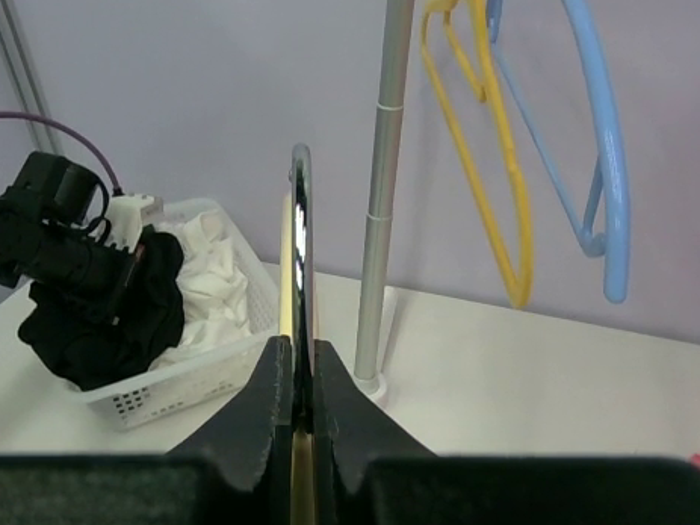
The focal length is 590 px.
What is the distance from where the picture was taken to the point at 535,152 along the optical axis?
691mm

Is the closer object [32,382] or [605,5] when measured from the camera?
[605,5]

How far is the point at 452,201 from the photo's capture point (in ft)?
2.508

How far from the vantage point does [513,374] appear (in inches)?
28.48

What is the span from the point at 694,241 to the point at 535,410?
262 mm

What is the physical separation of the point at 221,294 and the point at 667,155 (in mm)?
515

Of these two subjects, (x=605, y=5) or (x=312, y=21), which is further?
(x=312, y=21)

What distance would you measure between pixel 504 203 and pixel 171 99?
470mm

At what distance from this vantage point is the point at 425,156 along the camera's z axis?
2.426ft

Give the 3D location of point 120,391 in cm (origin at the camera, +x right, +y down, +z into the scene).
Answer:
(-23.2, 13.0, 58.0)

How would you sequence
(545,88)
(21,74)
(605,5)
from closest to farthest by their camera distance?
(605,5), (545,88), (21,74)

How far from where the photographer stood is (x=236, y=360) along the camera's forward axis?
65.1cm

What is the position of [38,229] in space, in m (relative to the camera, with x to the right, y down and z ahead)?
(-0.278, -0.030, 0.510)

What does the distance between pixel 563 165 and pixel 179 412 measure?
1.728 feet

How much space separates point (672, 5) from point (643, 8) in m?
0.023

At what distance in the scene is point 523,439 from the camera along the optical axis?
25.42 inches

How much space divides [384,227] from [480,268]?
11.94 inches

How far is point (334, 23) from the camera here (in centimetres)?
68.0

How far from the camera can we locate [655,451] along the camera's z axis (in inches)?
24.76

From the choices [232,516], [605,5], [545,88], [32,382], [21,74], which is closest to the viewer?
[232,516]

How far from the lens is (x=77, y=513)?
3.1 cm

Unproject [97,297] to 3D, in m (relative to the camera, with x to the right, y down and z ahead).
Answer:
(-0.260, 0.036, 0.591)

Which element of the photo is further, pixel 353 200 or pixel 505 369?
pixel 353 200
